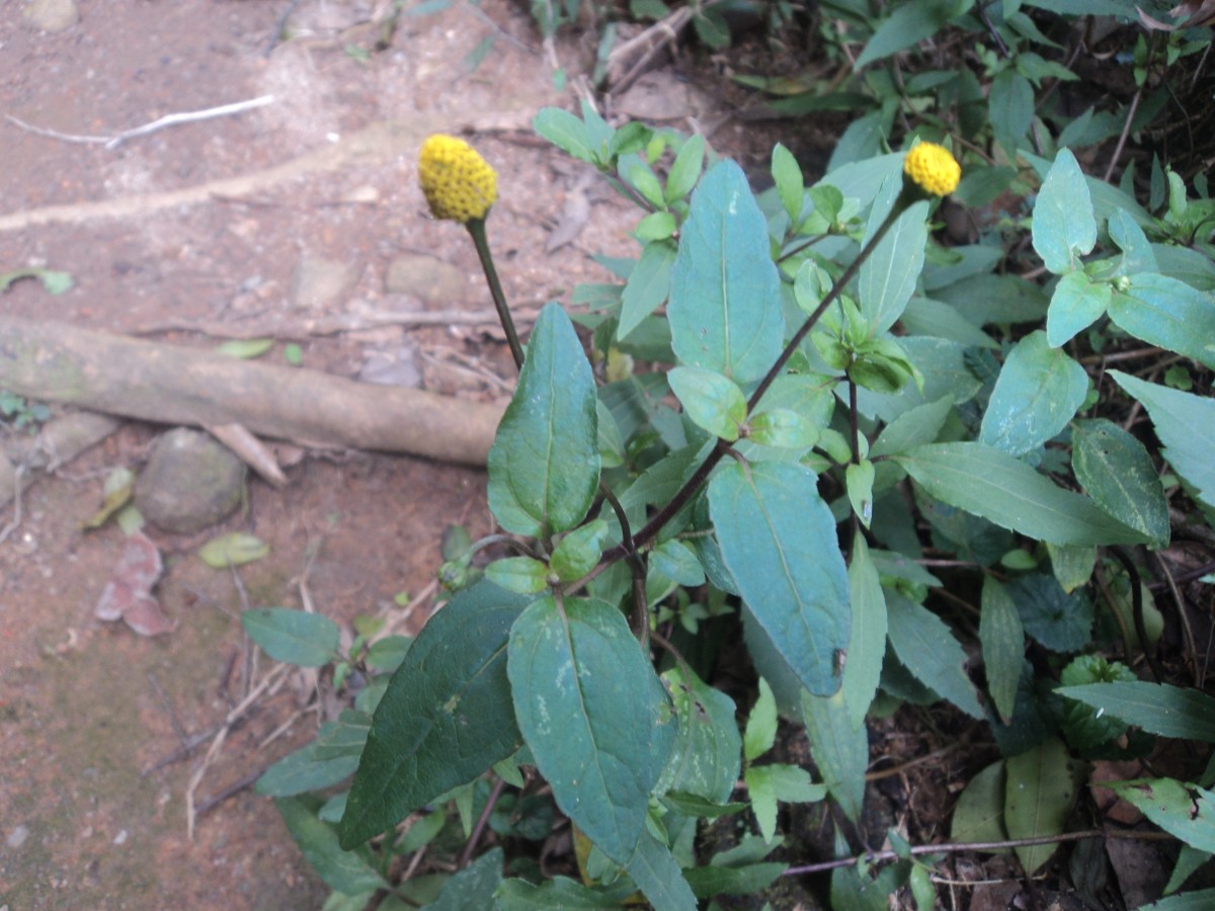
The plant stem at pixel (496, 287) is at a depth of twenty-four centimetres.
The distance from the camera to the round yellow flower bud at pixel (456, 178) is twenty-two centimetres.
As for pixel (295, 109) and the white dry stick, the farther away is pixel (295, 109).
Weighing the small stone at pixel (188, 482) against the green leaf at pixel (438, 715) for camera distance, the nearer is the green leaf.
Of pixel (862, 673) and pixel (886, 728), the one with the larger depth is pixel (886, 728).
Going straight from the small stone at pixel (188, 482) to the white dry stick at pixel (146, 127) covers seventeen centimetres.
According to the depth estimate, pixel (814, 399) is twenty-seven centimetres from the camera.
